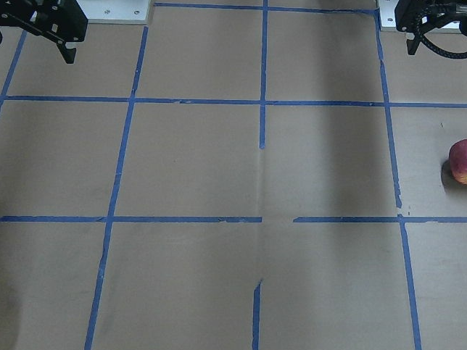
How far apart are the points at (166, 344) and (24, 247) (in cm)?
28.2
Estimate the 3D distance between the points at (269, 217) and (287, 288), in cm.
12.3
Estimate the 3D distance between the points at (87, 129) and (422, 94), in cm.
63.8
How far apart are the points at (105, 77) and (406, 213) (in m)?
0.627
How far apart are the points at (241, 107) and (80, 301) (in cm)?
42.4
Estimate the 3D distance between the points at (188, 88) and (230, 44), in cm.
13.4
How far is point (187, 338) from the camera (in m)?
0.754
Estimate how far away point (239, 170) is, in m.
0.899
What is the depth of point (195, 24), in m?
1.056
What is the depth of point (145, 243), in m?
0.828
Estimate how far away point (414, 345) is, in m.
0.765
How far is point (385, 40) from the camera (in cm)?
105.8
